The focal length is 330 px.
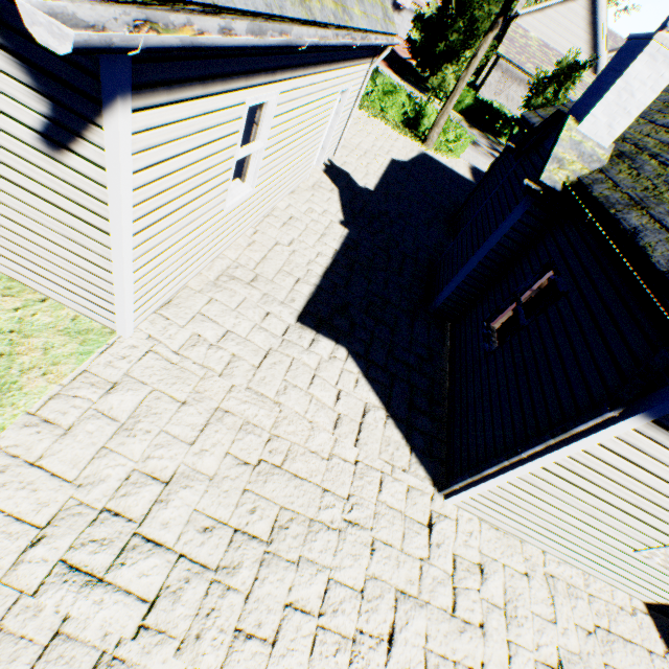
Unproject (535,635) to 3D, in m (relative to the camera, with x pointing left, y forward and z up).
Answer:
(-2.43, 4.05, -3.64)

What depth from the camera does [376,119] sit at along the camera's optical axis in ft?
55.6

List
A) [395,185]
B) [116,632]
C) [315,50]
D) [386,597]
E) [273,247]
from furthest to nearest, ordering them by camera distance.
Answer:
1. [395,185]
2. [273,247]
3. [315,50]
4. [386,597]
5. [116,632]

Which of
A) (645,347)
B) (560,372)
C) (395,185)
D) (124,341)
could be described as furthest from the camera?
(395,185)

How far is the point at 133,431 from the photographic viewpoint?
3.64 m

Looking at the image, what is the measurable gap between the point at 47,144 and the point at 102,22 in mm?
1509

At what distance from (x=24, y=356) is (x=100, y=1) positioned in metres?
3.51

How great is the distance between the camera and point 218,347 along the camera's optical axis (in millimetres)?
4746

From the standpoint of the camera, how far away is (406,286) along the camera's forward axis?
25.9ft

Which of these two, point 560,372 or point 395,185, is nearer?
point 560,372

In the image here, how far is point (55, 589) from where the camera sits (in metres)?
2.70

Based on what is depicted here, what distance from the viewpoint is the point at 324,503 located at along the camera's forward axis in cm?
399

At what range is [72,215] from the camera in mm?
3211

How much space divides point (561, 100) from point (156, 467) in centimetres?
3488

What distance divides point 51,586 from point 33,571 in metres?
0.20

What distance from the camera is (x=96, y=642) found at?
2615 millimetres

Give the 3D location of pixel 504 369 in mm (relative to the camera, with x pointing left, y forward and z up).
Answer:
(-2503, 4930, -516)

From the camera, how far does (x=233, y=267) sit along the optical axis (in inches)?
232

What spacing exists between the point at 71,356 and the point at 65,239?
133cm

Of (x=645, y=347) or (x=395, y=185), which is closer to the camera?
(x=645, y=347)

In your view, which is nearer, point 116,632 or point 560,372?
point 116,632

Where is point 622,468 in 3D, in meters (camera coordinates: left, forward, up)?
(-2.89, 3.35, -1.35)

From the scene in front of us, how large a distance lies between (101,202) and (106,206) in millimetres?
44
